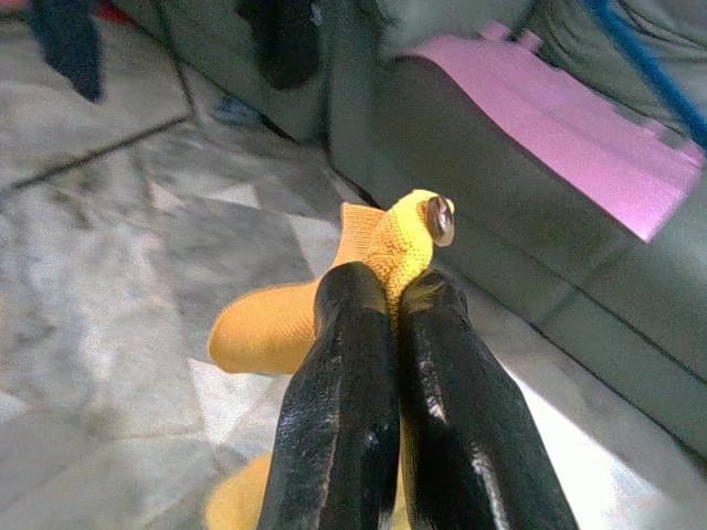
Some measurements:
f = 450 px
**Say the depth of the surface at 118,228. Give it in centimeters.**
101.5

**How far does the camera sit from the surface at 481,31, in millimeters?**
1030

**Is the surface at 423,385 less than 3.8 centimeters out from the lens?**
no

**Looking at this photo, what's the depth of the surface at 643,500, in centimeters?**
84.4

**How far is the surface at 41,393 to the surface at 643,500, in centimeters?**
111.6

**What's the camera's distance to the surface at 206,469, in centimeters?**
74.1

